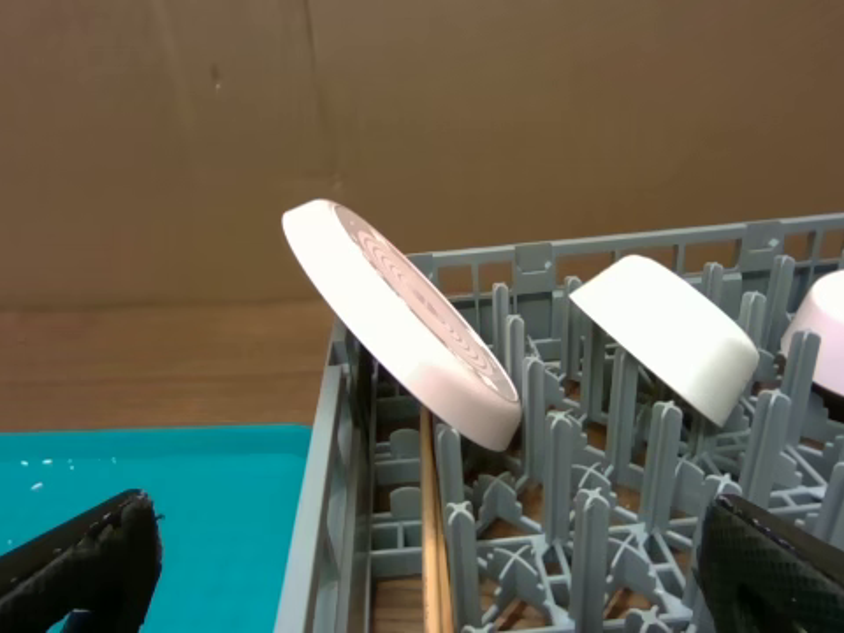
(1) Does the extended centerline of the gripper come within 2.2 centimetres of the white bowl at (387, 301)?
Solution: no
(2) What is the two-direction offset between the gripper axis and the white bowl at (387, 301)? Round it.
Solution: 2 centimetres left, 3 centimetres down
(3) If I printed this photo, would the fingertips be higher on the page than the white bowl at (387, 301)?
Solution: no
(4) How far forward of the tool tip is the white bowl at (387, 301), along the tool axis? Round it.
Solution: 16 centimetres
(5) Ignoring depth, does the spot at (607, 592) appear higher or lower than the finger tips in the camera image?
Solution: lower
